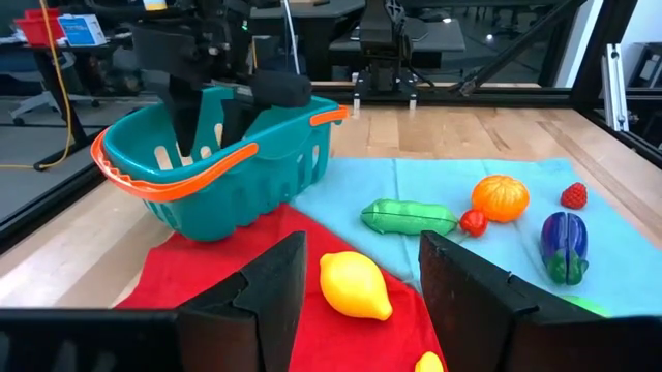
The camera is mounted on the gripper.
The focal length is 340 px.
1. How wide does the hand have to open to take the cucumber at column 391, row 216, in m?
0.030 meters
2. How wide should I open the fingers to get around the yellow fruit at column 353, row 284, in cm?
4.5 centimeters
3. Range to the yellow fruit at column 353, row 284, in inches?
9.0 inches
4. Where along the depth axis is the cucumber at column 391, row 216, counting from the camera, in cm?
31.3 centimeters
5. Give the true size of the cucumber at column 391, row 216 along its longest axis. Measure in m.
0.089 meters
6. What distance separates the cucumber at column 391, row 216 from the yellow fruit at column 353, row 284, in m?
0.101 meters
